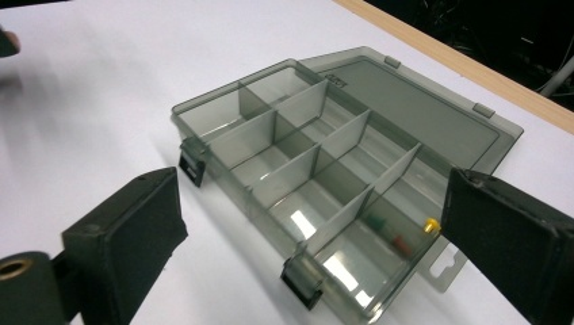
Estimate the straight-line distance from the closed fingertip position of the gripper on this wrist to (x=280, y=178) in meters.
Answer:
0.097

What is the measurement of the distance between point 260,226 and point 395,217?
9.0cm

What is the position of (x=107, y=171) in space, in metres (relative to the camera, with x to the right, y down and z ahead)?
(-0.143, 0.007, 0.234)

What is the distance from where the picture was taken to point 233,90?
0.847 ft

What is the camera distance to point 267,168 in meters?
0.248

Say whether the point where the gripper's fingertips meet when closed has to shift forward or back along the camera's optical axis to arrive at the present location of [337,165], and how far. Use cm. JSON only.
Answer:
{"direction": "forward", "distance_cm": 9.6}

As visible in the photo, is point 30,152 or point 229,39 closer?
point 30,152

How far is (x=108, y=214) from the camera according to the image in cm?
6.5

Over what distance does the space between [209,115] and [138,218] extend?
197mm

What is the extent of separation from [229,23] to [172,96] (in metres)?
0.171

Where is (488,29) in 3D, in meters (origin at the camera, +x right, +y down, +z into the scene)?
(1.080, -0.712, 1.564)

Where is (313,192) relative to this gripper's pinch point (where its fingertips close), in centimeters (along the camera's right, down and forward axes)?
(1.2, 1.8, 12.1)

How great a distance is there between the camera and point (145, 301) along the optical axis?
17.6cm

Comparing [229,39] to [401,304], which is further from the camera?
[229,39]

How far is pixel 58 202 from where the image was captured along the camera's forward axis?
0.701ft

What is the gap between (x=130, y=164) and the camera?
0.789ft

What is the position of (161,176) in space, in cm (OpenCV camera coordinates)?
(-3.5, 0.4, 8.2)

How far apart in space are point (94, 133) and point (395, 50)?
0.370 m

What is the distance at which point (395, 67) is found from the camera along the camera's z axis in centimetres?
35.7

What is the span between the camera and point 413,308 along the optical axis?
0.610 feet

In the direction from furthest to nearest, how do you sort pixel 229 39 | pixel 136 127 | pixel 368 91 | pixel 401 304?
pixel 229 39, pixel 368 91, pixel 136 127, pixel 401 304

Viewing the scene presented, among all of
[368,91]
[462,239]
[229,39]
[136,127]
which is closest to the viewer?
[462,239]

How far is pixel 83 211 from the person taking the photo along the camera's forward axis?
0.690 feet

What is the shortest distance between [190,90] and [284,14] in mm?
223

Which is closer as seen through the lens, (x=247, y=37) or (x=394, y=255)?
(x=394, y=255)

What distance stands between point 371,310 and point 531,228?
0.330 ft

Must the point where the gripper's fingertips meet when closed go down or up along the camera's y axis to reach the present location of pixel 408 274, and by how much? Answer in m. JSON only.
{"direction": "down", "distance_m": 0.054}
